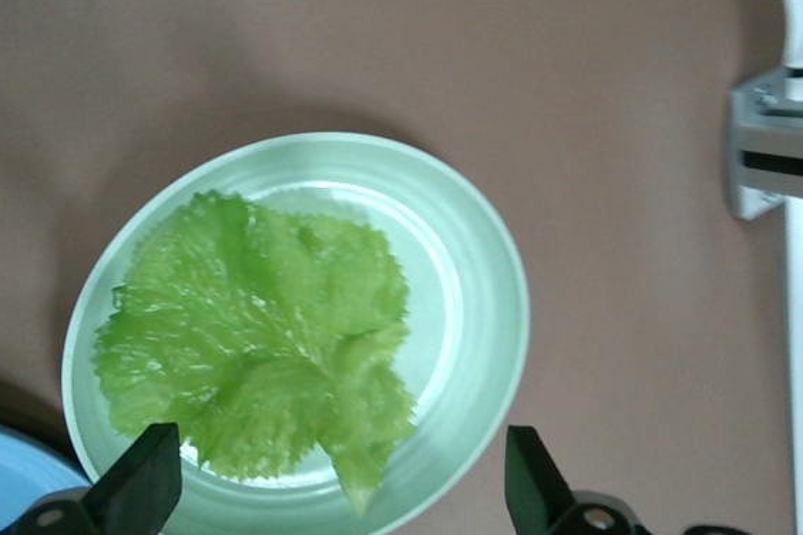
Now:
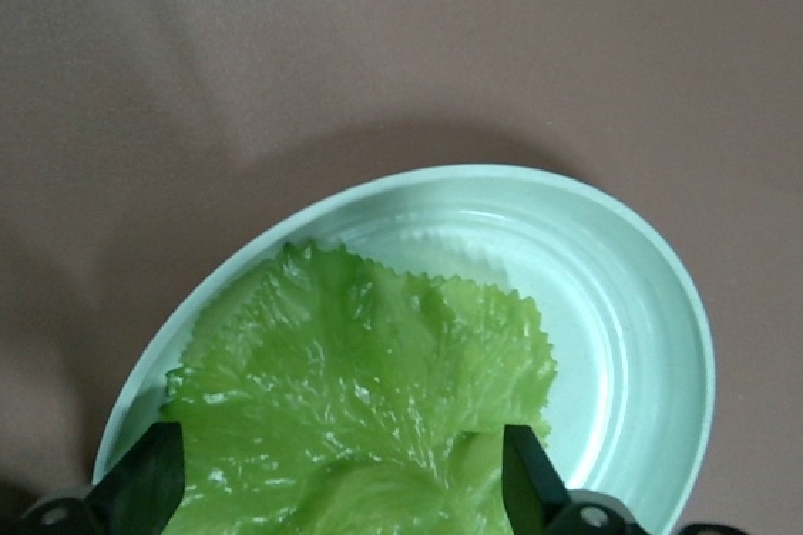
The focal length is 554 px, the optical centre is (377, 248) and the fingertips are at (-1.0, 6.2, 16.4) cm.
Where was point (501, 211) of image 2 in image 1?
[359, 168]
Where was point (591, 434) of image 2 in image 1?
[445, 338]
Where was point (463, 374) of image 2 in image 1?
[334, 287]
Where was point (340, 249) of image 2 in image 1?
[237, 198]
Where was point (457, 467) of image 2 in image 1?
[340, 361]
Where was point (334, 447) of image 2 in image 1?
[241, 343]
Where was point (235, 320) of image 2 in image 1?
[158, 246]
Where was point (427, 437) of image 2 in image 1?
[312, 336]
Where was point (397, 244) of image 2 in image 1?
[280, 193]
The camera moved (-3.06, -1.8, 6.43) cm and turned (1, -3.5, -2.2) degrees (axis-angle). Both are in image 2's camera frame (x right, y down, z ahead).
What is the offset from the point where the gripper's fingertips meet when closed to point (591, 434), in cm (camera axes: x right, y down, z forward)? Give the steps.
Match in image 1: (445, 338)
Lens distortion: small
Corrected for the turn = (445, 338) rotated by (-1, 3.5, 2.2) degrees = (476, 352)
Parallax in x = 476 - 591 = -115 px
Pixels from centre = 476 - 377 = 99 px
Depth = (focal length * move right - pixels from centre * move ahead) / parallax = (554 * (-3.06) - 99 * 6.43) / (-115) = (-1695.24 - 636.57) / (-115) = -2331.81 / (-115) = 20.3 cm
Right of the camera = (x - centre x) * depth / focal length = (591 - 377) * 20.3 / 554 = 7.8 cm
Down from the camera = (y - centre y) * depth / focal length = (434 - 248) * 20.3 / 554 = 6.8 cm
From the fingertips = (right, down, depth) - fingertips = (7.8, 6.8, 20.3) - (-1.0, 6.2, 16.4) = (8.8, 0.6, 3.9) cm
Between the fingers? no
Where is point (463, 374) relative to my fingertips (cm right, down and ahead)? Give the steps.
Match in image 1: (334, 287)
Lens distortion: small
Corrected for the turn = (334, 287) rotated by (-1, 3.5, 2.2) degrees = (366, 296)
Parallax in x = 366 - 463 = -97 px
Pixels from centre = 366 - 377 = -11 px
Depth = (focal length * move right - pixels from centre * move ahead) / parallax = (554 * (-3.06) - (-11) * 6.43) / (-97) = (-1695.24 - (-70.73)) / (-97) = -1624.51 / (-97) = 16.7 cm
Right of the camera = (x - centre x) * depth / focal length = (463 - 377) * 16.7 / 554 = 2.6 cm
Down from the camera = (y - centre y) * depth / focal length = (374 - 248) * 16.7 / 554 = 3.8 cm
From the fingertips = (right, down, depth) - fingertips = (2.6, 3.8, 16.7) - (-1.0, 6.2, 16.4) = (3.6, -2.4, 0.3) cm
Between the fingers? no
